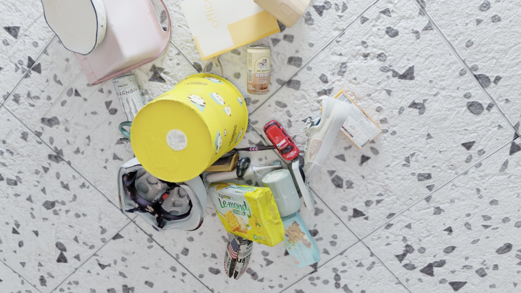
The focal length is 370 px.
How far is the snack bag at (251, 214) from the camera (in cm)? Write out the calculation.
Edges: (210, 183), (283, 240)
Physical span ≈ 25.4 cm
Span in pixels = √((283 − 210)² + (240 − 183)²) = 93 px
Depth = focal length × physical span / span in pixels = 370 × 25.4 / 93 = 101.1 cm
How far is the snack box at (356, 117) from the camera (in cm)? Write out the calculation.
Edges: (333, 96), (374, 137)
Physical span ≈ 15.1 cm
Span in pixels = √((374 − 333)² + (137 − 96)²) = 58 px
Depth = focal length × physical span / span in pixels = 370 × 15.1 / 58 = 96.3 cm
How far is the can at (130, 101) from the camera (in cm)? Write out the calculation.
Edges: (114, 78), (131, 122)
Physical span ≈ 12.6 cm
Span in pixels = √((131 − 114)² + (122 − 78)²) = 47 px
Depth = focal length × physical span / span in pixels = 370 × 12.6 / 47 = 99.2 cm
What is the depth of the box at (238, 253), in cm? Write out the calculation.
Edges: (241, 237), (234, 278)
Physical span ≈ 13.1 cm
Span in pixels = √((241 − 234)² + (278 − 237)²) = 42 px
Depth = focal length × physical span / span in pixels = 370 × 13.1 / 42 = 115.4 cm
